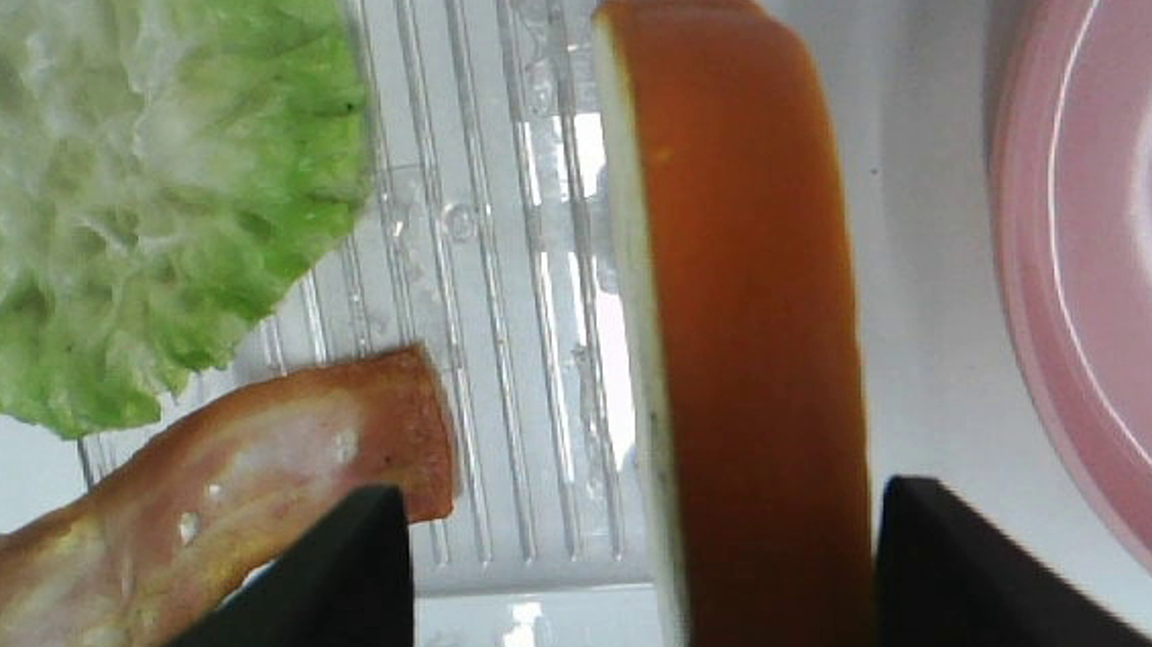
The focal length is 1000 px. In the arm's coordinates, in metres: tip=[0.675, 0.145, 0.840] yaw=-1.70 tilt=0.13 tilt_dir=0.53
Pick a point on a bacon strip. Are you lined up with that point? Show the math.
Bacon strip: at (96, 582)
Where the gripper would land: (666, 302)
Gap right in the picture ≈ -0.105 m
Gap up in the picture ≈ -0.045 m
Picture right, in the arm's axes = (cos(yaw), sin(yaw)) = (cos(-1.70), sin(-1.70)) = (-0.129, -0.992)
Picture up, in the arm's axes = (-sin(yaw), cos(yaw)) = (0.992, -0.129)
Move = gap right × picture right + gap up × picture up = -0.105 × (-0.129, -0.992) + (-0.045) × (0.992, -0.129) = (-0.031, 0.110) m
New position = tip + move = (0.675, 0.145) + (-0.031, 0.110) = (0.644, 0.255) m
Length of the move = √((-0.031)² + 0.110²) = 0.114 m
Lined up (within 0.02 m)? 0.114 ≥ 0.02, so no
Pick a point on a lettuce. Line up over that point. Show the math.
Lettuce: at (178, 90)
Where the gripper would land: (666, 302)
Gap right in the picture ≈ -0.102 m
Gap up in the picture ≈ 0.044 m
Picture right, in the arm's axes = (cos(yaw), sin(yaw)) = (cos(-1.70), sin(-1.70)) = (-0.129, -0.992)
Picture up, in the arm's axes = (-sin(yaw), cos(yaw)) = (0.992, -0.129)
Move = gap right × picture right + gap up × picture up = -0.102 × (-0.129, -0.992) + 0.044 × (0.992, -0.129) = (0.057, 0.096) m
New position = tip + move = (0.675, 0.145) + (0.057, 0.096) = (0.732, 0.241) m
Length of the move = √(0.057² + 0.096²) = 0.112 m
Lined up to begin with (within 0.02 m)? 0.112 ≥ 0.02, so no
